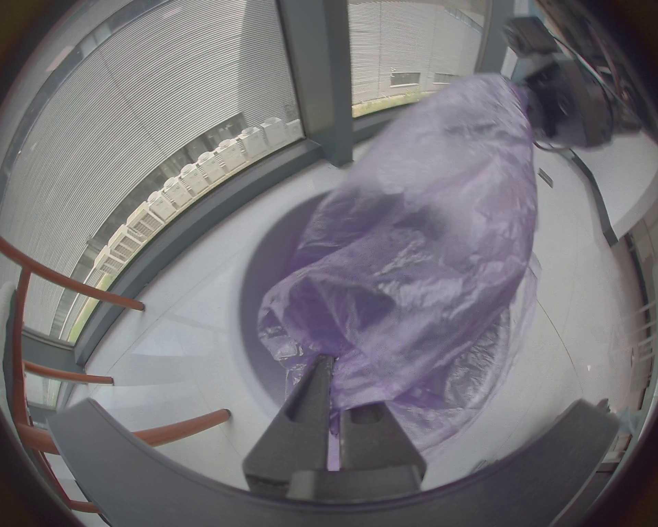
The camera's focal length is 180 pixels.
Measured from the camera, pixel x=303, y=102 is 0.400 meters away.
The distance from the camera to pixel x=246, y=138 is 0.417 meters.
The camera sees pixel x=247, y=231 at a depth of 0.447 meters.
